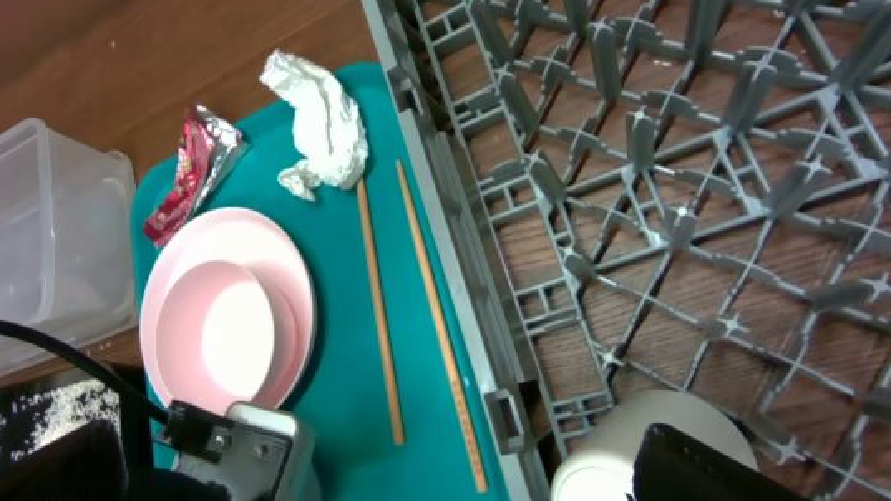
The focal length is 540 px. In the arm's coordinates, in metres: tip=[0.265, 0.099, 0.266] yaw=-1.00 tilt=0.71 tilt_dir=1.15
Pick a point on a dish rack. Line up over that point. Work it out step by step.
Dish rack: at (719, 193)
Spot straight below the gripper: (563, 372)
Gap right in the picture ≈ 0.090 m
Gap up in the picture ≈ 0.103 m
Picture right, in the arm's axes = (cos(yaw), sin(yaw)) = (cos(-1.00), sin(-1.00)) = (0.540, -0.841)
Picture up, in the arm's axes = (-sin(yaw), cos(yaw)) = (0.841, 0.540)
Move = gap right × picture right + gap up × picture up = 0.090 × (0.540, -0.841) + 0.103 × (0.841, 0.540) = (0.135, -0.020) m
Target = tip + move = (0.265, 0.099) + (0.135, -0.020) = (0.400, 0.079) m
Length of the move = √(0.135² + (-0.020)²) = 0.136 m
Already lined up (within 0.02 m)? 0.136 ≥ 0.02, so no
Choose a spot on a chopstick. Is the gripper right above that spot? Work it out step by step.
Chopstick: at (405, 191)
Spot straight below the gripper: (563, 372)
Gap right in the picture ≈ -0.108 m
Gap up in the picture ≈ 0.129 m
Picture right, in the arm's axes = (cos(yaw), sin(yaw)) = (cos(-1.00), sin(-1.00)) = (0.540, -0.841)
Picture up, in the arm's axes = (-sin(yaw), cos(yaw)) = (0.841, 0.540)
Move = gap right × picture right + gap up × picture up = -0.108 × (0.540, -0.841) + 0.129 × (0.841, 0.540) = (0.050, 0.160) m
Target = tip + move = (0.265, 0.099) + (0.050, 0.160) = (0.315, 0.259) m
Length of the move = √(0.050² + 0.160²) = 0.168 m
Lined up (within 0.02 m)? 0.168 ≥ 0.02, so no
